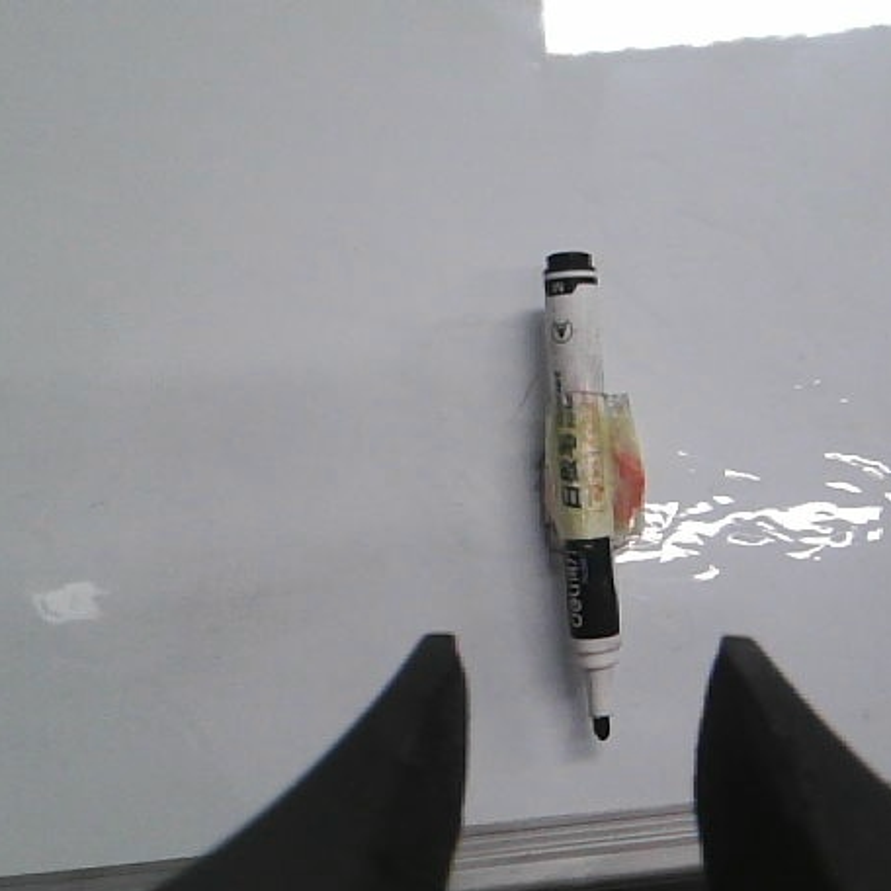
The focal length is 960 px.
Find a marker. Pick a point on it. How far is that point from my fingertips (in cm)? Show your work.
Where the fingertips would meet: pixel (585, 703), depth ~ 11.6 cm
Marker: pixel (577, 460), depth ~ 26.3 cm
Ahead = object depth - fingertip depth = 26.3 - 11.6 = 14.7 cm
Right of the fingertips ~ -0.3 cm
Down from the fingertips ~ -2.5 cm
Straight-line distance = sqrt(ahead**2 + right**2 + down**2) = sqrt(14.7**2 + (-0.3)**2 + (-2.5)**2) = 14.9 cm
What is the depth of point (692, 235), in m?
0.294
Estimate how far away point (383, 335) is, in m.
0.286
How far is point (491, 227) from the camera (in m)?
0.289
